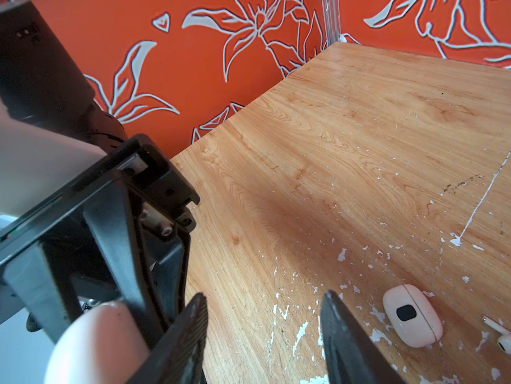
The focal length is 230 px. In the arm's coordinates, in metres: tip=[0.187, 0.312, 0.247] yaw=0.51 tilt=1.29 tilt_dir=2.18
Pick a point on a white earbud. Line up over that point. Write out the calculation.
White earbud: pixel (510, 343)
Going straight down, the gripper lands at: (338, 382)
Error right in the picture ≈ 0.166 m
Error up in the picture ≈ 0.020 m
Picture right, in the arm's axes = (cos(yaw), sin(yaw)) = (cos(0.51), sin(0.51)) = (0.873, 0.488)
Picture up, in the arm's axes = (-sin(yaw), cos(yaw)) = (-0.488, 0.873)
Move = error right * picture right + error up * picture up = 0.166 * (0.873, 0.488) + 0.020 * (-0.488, 0.873) = (0.135, 0.098) m
Goal = tip + move = (0.187, 0.312) + (0.135, 0.098) = (0.322, 0.410) m
Length of the move = sqrt(0.135^2 + 0.098^2) = 0.167 m
Lined up already (within 0.02 m)? 0.167 >= 0.02, so no
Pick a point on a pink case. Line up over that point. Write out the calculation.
Pink case: pixel (419, 330)
Going straight down, the gripper lands at: (338, 382)
Error right in the picture ≈ 0.091 m
Error up in the picture ≈ 0.032 m
Picture right, in the arm's axes = (cos(yaw), sin(yaw)) = (cos(0.51), sin(0.51)) = (0.873, 0.488)
Picture up, in the arm's axes = (-sin(yaw), cos(yaw)) = (-0.488, 0.873)
Move = error right * picture right + error up * picture up = 0.091 * (0.873, 0.488) + 0.032 * (-0.488, 0.873) = (0.064, 0.072) m
Goal = tip + move = (0.187, 0.312) + (0.064, 0.072) = (0.251, 0.384) m
Length of the move = sqrt(0.064^2 + 0.072^2) = 0.096 m
Lined up already (within 0.02 m)? 0.096 >= 0.02, so no
